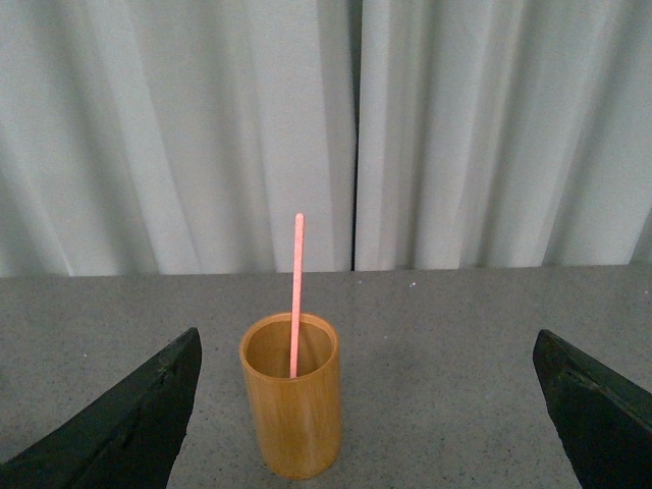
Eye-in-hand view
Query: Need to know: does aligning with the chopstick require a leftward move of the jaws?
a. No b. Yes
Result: b. Yes
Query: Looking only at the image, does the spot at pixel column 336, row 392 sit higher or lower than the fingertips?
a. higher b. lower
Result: b. lower
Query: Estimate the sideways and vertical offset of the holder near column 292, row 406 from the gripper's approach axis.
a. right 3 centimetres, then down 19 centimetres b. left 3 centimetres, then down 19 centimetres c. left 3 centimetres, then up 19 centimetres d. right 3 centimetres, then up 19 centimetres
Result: b. left 3 centimetres, then down 19 centimetres
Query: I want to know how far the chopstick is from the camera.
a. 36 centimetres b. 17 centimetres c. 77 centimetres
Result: a. 36 centimetres
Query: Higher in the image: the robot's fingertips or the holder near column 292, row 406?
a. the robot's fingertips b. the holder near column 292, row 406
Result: a. the robot's fingertips
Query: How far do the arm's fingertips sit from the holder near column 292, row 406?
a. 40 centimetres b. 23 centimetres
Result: b. 23 centimetres
